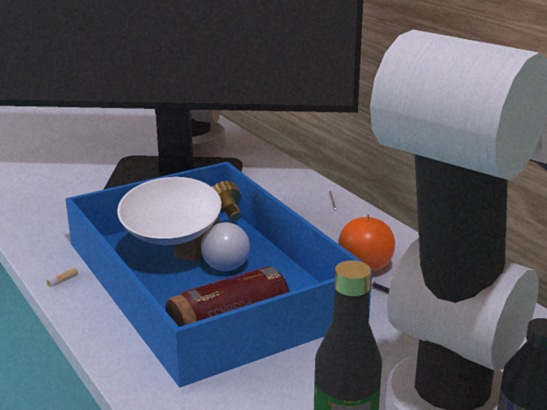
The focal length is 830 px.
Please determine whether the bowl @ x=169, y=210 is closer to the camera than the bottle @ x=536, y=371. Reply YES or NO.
NO

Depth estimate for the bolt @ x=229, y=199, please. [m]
1.200

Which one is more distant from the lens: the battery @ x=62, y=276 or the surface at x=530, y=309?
battery @ x=62, y=276

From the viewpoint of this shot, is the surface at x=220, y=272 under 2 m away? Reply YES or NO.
YES

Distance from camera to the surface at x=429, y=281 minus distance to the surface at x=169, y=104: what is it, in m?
-0.568

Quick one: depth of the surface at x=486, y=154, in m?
0.637

